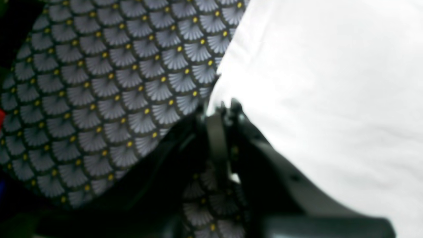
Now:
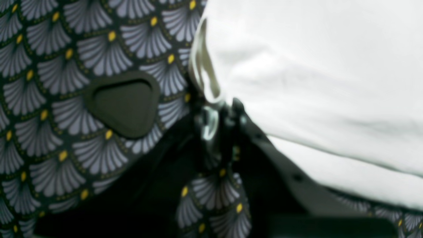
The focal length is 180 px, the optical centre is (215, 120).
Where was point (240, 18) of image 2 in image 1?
[269, 14]
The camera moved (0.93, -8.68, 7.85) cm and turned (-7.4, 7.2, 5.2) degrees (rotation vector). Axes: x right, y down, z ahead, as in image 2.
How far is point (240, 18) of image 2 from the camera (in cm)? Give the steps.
Same point in image 1: (269, 14)
Lens distortion: small
With the camera's turn undone = (269, 14) rotated by (7.4, -7.2, -5.2) degrees = (237, -20)
Shift in y = -20 - 18 = -38 px
Pixels from centre = -20 - 120 = -140 px
Depth = (focal length * move down - pixels from centre * move ahead) / shift = (180 * (-8.68) - (-140) * 7.85) / (-38) = (-1562.4 - (-1099)) / (-38) = -463.4 / (-38) = 12.2 cm
